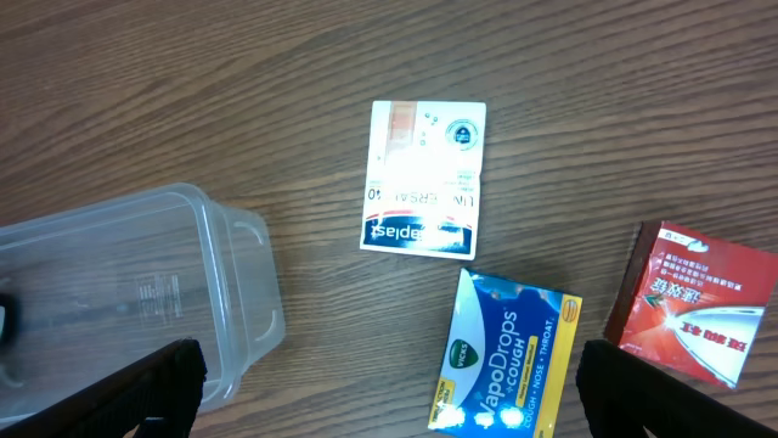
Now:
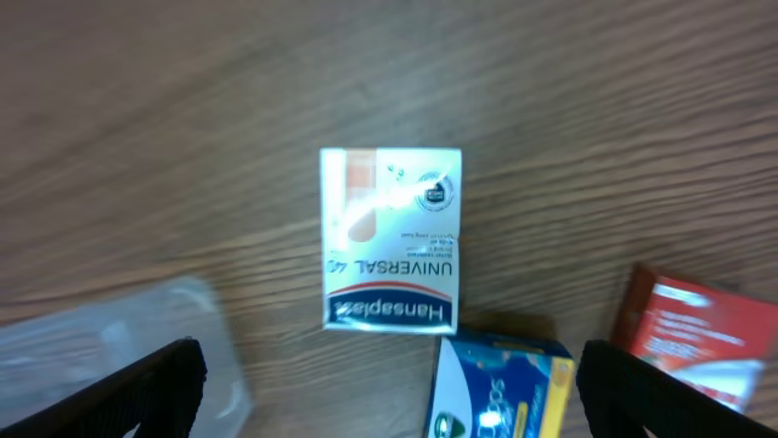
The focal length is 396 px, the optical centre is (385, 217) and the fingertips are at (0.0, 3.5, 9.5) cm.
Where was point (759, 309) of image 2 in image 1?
[758, 257]
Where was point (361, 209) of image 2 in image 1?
[401, 147]
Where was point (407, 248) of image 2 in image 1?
[436, 181]
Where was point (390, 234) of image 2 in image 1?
[422, 168]
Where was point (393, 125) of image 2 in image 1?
[432, 94]
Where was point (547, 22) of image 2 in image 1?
[562, 20]
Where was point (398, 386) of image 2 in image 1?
[419, 324]
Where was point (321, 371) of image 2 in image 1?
[351, 306]
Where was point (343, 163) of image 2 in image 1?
[390, 111]
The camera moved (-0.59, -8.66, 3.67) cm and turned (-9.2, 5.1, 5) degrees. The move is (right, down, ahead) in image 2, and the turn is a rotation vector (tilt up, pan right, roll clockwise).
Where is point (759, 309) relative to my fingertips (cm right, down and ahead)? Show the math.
In image 1: (758, 257)
Lens distortion: small
Corrected for the turn = (758, 257) rotated by (9.2, -5.1, -5) degrees = (697, 164)
Shift in y = 164 − 309 = -145 px
Pixels from centre = 164 − 217 = -53 px
Depth = (focal length × move down − pixels from centre × move ahead) ÷ shift = (396 × (-8.66) − (-53) × 3.67) ÷ (-145) = (-3429.36 − (-194.51)) ÷ (-145) = -3234.85 ÷ (-145) = 22.3 cm
Right of the camera ≈ 21.3 cm
Down from the camera ≈ 5.3 cm
From the fingertips = (right, down, depth) − fingertips = (21.3, 5.3, 22.3) − (0.0, 3.5, 9.5) = (21.3, 1.8, 12.8) cm
Between the fingers? no
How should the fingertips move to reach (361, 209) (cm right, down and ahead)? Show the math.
In image 1: (401, 147)
Lens distortion: small
Corrected for the turn = (401, 147) rotated by (9.2, -5.1, -5) degrees = (356, 79)
Shift in y = 79 − 209 = -130 px
Pixels from centre = 79 − 217 = -138 px
Depth = (focal length × move down − pixels from centre × move ahead) ÷ shift = (396 × (-8.66) − (-138) × 3.67) ÷ (-130) = (-3429.36 − (-506.46)) ÷ (-130) = -2922.9 ÷ (-130) = 22.5 cm
Right of the camera = (x − centre x) × depth ÷ focal length = (361 − 385) × 22.5 ÷ 396 = -1.4 cm
Down from the camera = (y − centre y) × depth ÷ focal length = (209 − 217) × 22.5 ÷ 396 = -0.5 cm
From the fingertips = (right, down, depth) − fingertips = (-1.4, -0.5, 22.5) − (0.0, 3.5, 9.5) = (-1.4, -4.0, 13.0) cm
Between the fingers? no
